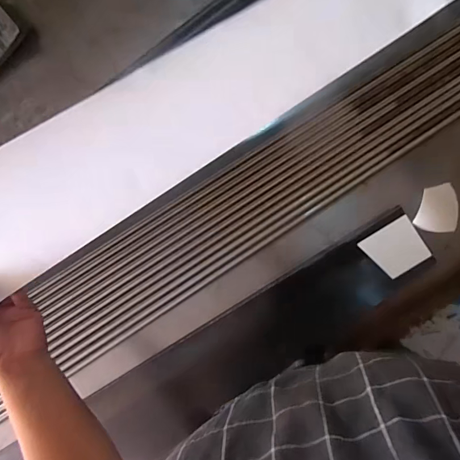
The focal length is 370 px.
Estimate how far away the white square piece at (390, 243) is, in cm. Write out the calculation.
Opposite edges: (371, 260), (417, 231)
True span: about 7.4 cm
Apparent span = sqrt((417 - 371)^2 + (260 - 231)^2) = 54 px
Distance = focal length * true span / apparent span = 370 * 7.4 / 54 = 50.7 cm
